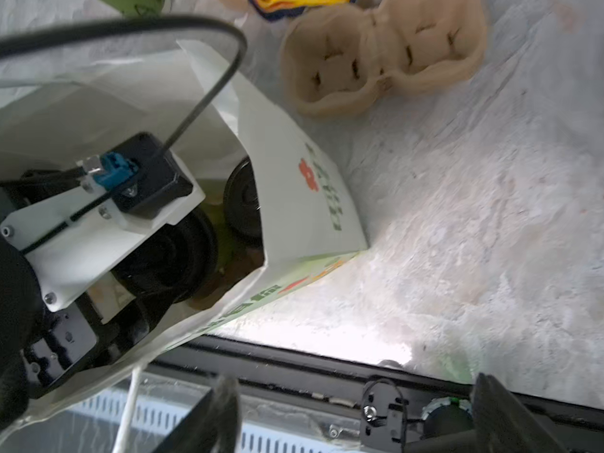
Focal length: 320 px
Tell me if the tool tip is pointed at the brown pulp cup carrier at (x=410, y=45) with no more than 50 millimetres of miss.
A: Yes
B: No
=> B
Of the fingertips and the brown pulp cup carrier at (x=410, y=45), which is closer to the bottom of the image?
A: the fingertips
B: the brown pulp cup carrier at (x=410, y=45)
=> A
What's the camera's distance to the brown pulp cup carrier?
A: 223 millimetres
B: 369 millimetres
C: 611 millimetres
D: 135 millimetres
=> B
